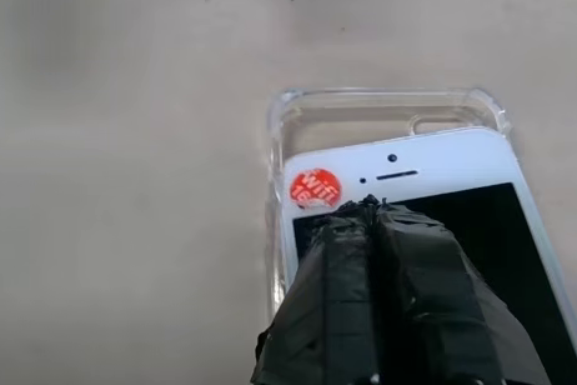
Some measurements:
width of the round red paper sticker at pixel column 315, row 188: 1.1 cm.
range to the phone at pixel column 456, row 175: 11.7 cm.
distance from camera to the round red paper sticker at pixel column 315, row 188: 11.4 cm.
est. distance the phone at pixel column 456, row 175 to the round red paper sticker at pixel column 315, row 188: 3.4 cm.
